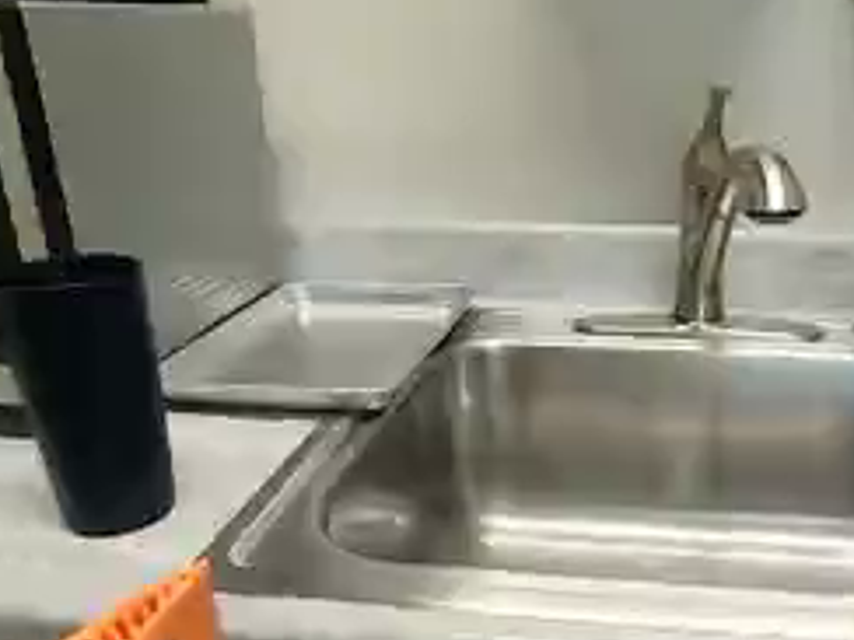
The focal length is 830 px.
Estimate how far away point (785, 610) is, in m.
0.427
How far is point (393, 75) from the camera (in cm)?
86.5
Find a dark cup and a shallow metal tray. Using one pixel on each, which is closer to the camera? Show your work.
Dark cup: pixel (75, 316), depth ≈ 44.5 cm
Shallow metal tray: pixel (309, 344), depth ≈ 76.3 cm
Comparison: 44.5 < 76.3
Answer: dark cup
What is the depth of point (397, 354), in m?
0.732
